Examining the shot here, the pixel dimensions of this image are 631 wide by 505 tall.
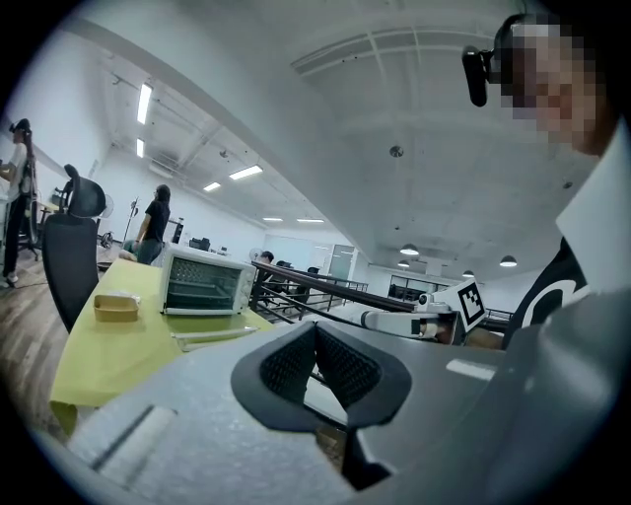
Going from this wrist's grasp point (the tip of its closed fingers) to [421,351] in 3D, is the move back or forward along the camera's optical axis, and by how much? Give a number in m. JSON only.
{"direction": "back", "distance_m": 0.056}

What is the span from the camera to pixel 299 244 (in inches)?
244.61

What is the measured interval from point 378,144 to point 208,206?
6441 mm

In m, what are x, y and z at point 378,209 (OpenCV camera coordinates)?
(1.773, -1.134, 3.938)

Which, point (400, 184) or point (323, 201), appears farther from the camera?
point (400, 184)

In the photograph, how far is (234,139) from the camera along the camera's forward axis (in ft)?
9.360

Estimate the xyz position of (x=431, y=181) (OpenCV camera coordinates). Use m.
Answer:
(2.406, -1.406, 2.463)

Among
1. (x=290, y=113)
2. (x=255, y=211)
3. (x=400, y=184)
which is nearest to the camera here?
(x=290, y=113)

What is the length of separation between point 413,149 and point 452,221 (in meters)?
2.799

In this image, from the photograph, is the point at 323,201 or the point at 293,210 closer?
the point at 323,201

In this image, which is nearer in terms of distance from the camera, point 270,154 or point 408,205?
point 270,154

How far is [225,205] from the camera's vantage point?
5.992m

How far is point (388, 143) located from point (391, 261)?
5.065 m

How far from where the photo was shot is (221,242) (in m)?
5.730

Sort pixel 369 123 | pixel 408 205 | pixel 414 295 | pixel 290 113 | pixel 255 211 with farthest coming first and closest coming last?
1. pixel 255 211
2. pixel 414 295
3. pixel 408 205
4. pixel 369 123
5. pixel 290 113

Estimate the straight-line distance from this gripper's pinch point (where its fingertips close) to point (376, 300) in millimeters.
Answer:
878

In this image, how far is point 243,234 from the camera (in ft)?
20.738

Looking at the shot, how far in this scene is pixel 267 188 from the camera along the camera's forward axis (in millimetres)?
4852

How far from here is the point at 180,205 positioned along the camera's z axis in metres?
4.405

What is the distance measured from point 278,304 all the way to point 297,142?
9.638ft

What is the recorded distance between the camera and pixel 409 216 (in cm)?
383.0

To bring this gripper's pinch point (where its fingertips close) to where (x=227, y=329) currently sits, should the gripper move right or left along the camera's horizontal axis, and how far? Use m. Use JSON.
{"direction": "left", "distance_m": 0.376}

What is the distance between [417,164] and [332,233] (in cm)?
411.2

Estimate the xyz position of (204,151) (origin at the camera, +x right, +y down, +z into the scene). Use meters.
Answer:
(-3.212, -2.858, 3.245)

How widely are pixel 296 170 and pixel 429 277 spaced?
20.942ft

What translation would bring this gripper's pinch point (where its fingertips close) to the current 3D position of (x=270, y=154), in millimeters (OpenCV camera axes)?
(-504, -1115, 1341)

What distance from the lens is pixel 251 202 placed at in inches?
238.26
